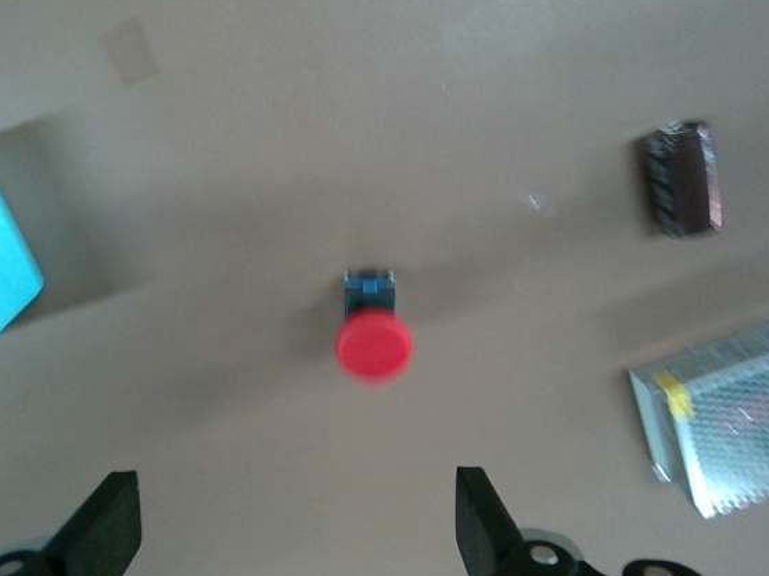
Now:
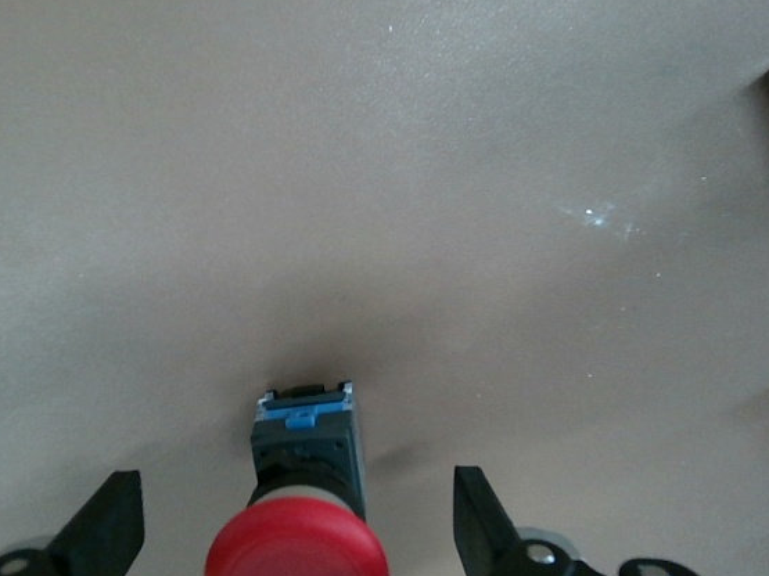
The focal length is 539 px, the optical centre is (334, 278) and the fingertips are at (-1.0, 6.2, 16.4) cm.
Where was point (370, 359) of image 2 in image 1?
[403, 262]
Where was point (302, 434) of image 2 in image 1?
[371, 296]
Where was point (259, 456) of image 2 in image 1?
[349, 298]
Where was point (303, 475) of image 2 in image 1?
[373, 307]
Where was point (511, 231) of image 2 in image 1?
[489, 200]
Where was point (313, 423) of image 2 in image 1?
[376, 292]
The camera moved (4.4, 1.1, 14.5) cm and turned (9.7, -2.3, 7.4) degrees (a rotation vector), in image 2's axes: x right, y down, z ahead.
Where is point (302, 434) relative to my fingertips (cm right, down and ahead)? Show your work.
Same point in image 1: (371, 296)
Lens distortion: small
With the camera's turn undone = (371, 296) rotated by (-9.7, 2.3, -7.4) degrees = (402, 382)
Disparity in x = 402 - 302 = 100 px
Pixels from centre = 402 - 334 = 68 px
Depth = (focal length * move right - pixels from centre * move ahead) / disparity = (539 * 4.4 - 68 * 14.5) / 100 = (2371.6 - 986) / 100 = 1385.6 / 100 = 13.9 cm
Right of the camera = (x - centre x) * depth / focal length = (302 - 334) * 13.9 / 539 = -0.8 cm
Down from the camera = (y - centre y) * depth / focal length = (434 - 278) * 13.9 / 539 = 4.0 cm
Offset = (right, down, depth) - fingertips = (-0.8, 4.0, 13.9) - (-1.0, 6.2, 16.4) = (0.2, -2.2, -2.5) cm
Between the fingers? no
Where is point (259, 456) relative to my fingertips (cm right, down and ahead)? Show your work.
Same point in image 1: (349, 298)
Lens distortion: small
With the camera's turn undone = (349, 298) rotated by (-9.7, 2.3, -7.4) degrees = (380, 387)
Disparity in x = 380 - 259 = 121 px
Pixels from centre = 380 - 334 = 46 px
Depth = (focal length * move right - pixels from centre * move ahead) / disparity = (539 * 4.4 - 46 * 14.5) / 121 = (2371.6 - 667) / 121 = 1704.6 / 121 = 14.1 cm
Right of the camera = (x - centre x) * depth / focal length = (259 - 334) * 14.1 / 539 = -2.0 cm
Down from the camera = (y - centre y) * depth / focal length = (456 - 278) * 14.1 / 539 = 4.7 cm
Offset = (right, down, depth) - fingertips = (-2.0, 4.7, 14.1) - (-1.0, 6.2, 16.4) = (-1.0, -1.5, -2.3) cm
Between the fingers? no
